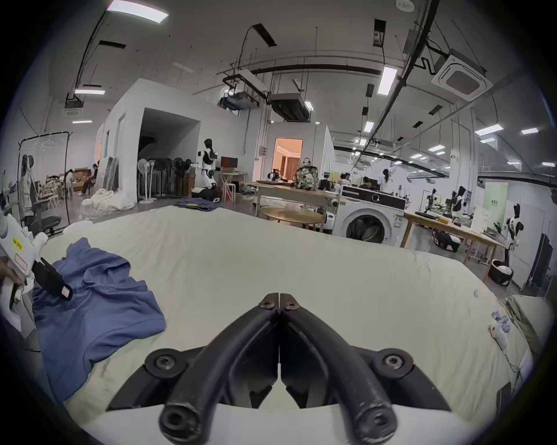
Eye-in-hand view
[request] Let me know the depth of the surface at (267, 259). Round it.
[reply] ~55 centimeters
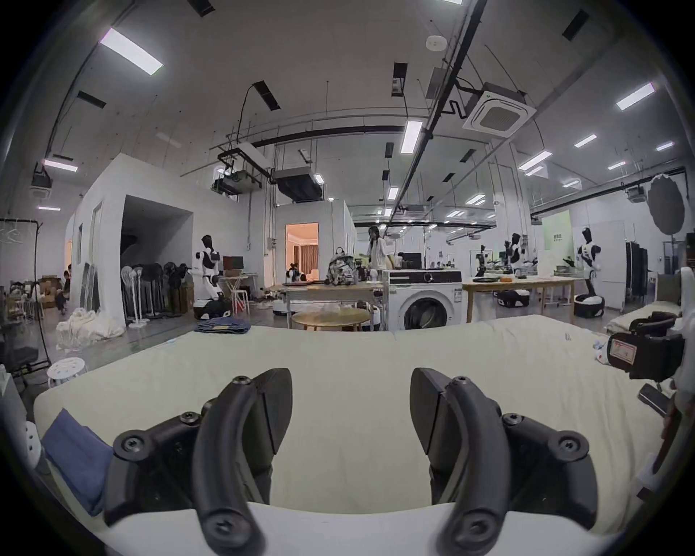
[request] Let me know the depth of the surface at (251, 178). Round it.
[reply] ~511 centimeters
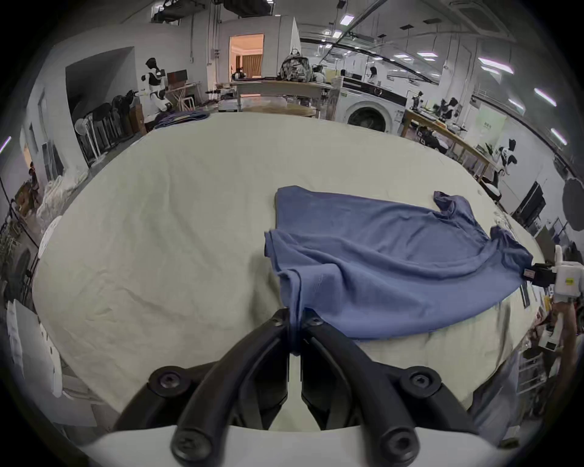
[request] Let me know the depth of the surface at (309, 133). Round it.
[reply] ~60 centimeters
